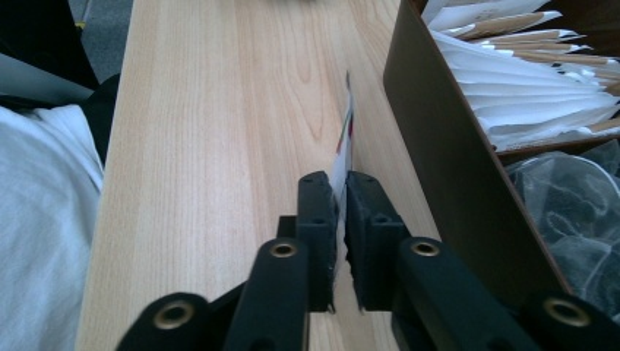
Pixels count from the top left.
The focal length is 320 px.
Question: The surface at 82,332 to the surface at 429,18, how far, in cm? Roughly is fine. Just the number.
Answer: 24

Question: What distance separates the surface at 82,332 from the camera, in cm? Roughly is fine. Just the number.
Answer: 14

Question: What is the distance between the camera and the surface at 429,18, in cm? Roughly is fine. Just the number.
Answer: 19

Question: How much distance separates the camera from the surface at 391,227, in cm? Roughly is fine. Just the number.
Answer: 7

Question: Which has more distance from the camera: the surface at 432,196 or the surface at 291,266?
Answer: surface at 432,196

